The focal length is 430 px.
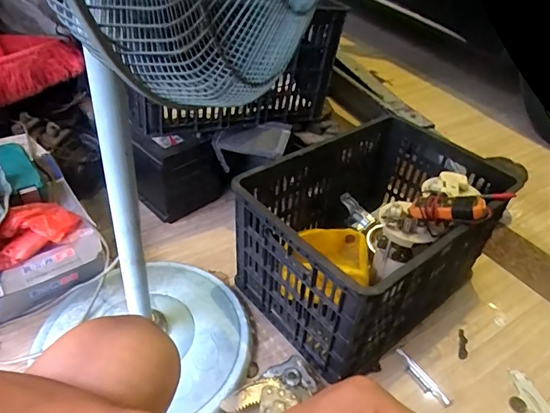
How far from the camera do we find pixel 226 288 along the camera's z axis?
890mm

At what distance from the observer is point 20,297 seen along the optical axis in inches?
31.55

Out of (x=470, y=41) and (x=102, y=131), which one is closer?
(x=102, y=131)

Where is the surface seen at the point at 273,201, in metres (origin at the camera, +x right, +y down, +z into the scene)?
(-0.003, -0.010, 0.857)

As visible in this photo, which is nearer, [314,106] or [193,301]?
[193,301]

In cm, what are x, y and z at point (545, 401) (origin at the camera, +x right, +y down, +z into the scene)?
(47.9, 34.5, 76.5)

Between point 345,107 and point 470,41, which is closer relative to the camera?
point 345,107

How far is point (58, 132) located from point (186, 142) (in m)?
0.312

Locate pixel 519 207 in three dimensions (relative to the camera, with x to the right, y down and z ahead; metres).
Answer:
(0.667, 0.003, 1.178)

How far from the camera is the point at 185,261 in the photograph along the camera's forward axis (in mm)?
967

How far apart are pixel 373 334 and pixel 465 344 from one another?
0.814 ft

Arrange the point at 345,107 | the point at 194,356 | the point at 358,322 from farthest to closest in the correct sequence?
the point at 345,107 → the point at 194,356 → the point at 358,322

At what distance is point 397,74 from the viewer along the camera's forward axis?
6.062ft

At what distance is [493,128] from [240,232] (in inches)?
45.35

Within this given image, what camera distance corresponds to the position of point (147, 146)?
0.908 metres

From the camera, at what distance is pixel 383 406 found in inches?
8.27

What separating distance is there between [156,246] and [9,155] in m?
0.349

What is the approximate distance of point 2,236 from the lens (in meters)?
0.756

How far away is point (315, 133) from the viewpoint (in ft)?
3.411

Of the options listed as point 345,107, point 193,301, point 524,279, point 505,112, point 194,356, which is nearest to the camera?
point 194,356

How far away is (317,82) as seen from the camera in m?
1.018

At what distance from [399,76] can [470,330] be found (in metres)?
1.270

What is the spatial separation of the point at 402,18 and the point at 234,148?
3.968ft
